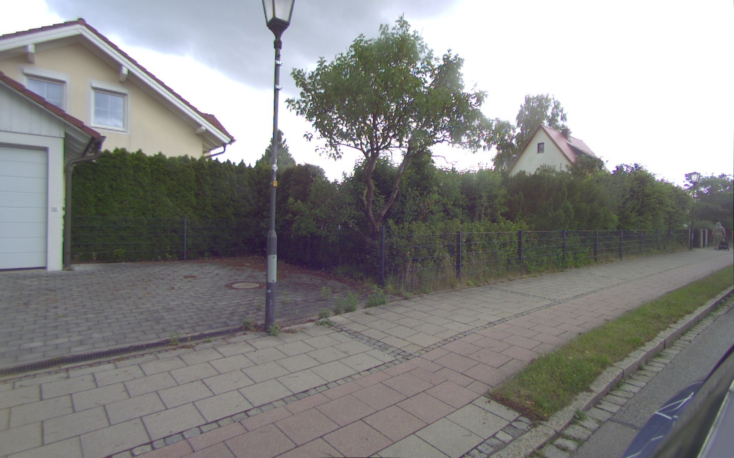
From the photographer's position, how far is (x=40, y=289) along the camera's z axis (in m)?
5.96

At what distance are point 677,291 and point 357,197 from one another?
673 centimetres

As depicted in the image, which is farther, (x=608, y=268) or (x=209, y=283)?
(x=608, y=268)

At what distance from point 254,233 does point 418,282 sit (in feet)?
20.6

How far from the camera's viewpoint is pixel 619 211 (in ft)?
51.2

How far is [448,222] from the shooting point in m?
8.57

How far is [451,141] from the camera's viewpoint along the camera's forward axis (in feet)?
22.8

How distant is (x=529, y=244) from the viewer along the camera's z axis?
10.1 metres

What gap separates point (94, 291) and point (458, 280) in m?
6.35

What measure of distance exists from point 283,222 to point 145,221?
338 cm

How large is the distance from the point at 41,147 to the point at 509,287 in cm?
950

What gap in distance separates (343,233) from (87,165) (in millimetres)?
6247

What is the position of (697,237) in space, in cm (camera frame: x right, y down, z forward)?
(1862, 70, 2107)

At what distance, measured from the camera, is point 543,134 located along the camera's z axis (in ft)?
107

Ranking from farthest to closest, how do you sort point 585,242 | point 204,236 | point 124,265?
1. point 585,242
2. point 204,236
3. point 124,265

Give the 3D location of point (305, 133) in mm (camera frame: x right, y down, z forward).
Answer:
(-878, -1367, 5918)

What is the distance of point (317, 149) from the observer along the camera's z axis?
19.6ft

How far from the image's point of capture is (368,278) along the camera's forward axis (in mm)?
7453

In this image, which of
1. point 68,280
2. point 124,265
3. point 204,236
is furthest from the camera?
point 204,236

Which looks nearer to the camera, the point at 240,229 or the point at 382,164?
the point at 382,164

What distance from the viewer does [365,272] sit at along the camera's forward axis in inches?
313

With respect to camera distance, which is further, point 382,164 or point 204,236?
point 204,236

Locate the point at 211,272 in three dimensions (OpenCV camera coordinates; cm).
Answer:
(-324, 99, 816)
